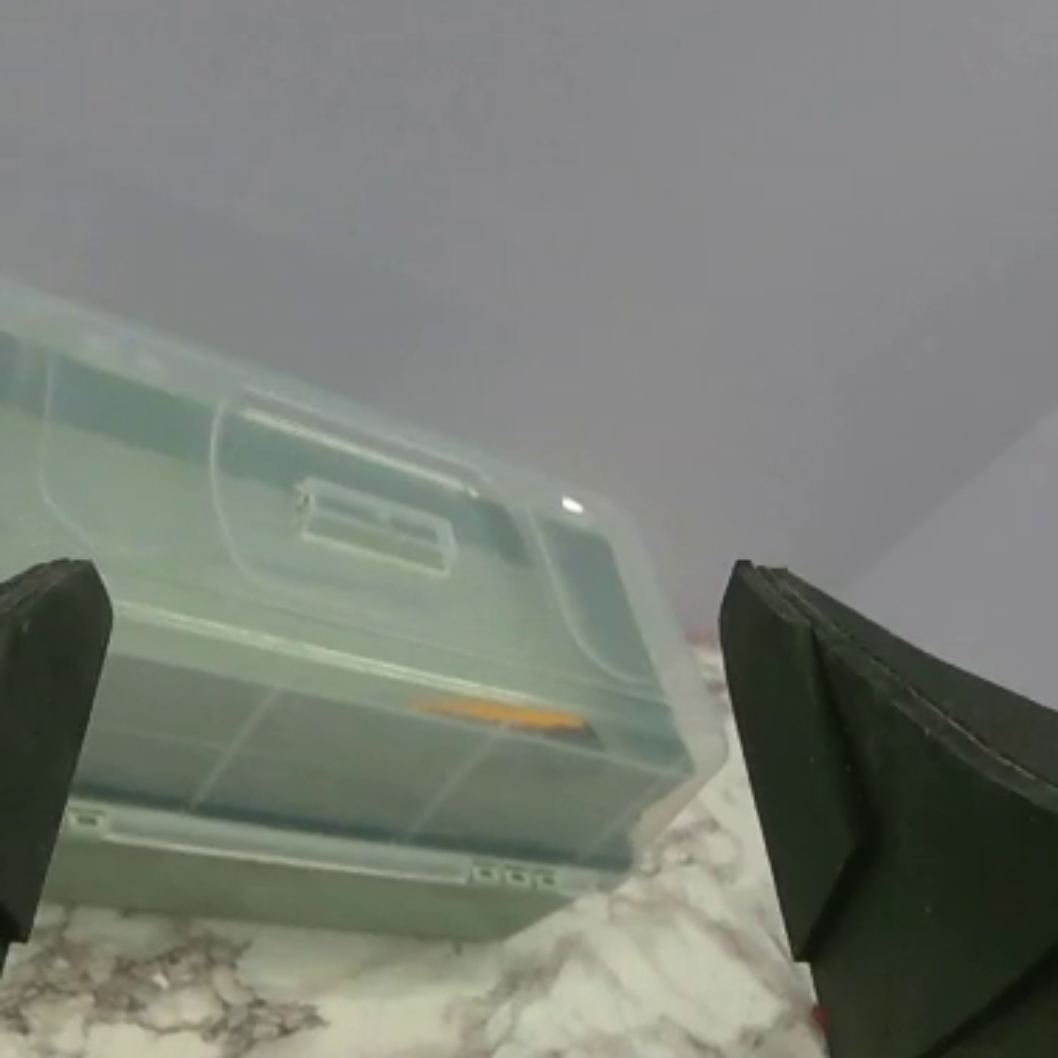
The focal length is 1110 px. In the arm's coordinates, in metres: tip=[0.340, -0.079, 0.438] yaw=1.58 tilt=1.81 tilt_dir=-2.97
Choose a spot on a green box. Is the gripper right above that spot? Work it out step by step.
Green box: at (406, 609)
Spot straight below the gripper: below the picture
Error right in the picture ≈ 0.115 m
Error up in the picture ≈ 0.267 m
Picture right, in the arm's axes = (cos(yaw), sin(yaw)) = (cos(1.58), sin(1.58)) = (-0.009, 1.000)
Picture up, in the arm's axes = (-sin(yaw), cos(yaw)) = (-1.000, -0.009)
Move = error right * picture right + error up * picture up = 0.115 * (-0.009, 1.000) + 0.267 * (-1.000, -0.009) = (-0.268, 0.113) m
New position = tip + move = (0.340, -0.079) + (-0.268, 0.113) = (0.072, 0.034) m
Length of the move = sqrt((-0.268)^2 + 0.113^2) = 0.291 m
Lined up (within 0.02 m)? 0.291 >= 0.02, so no
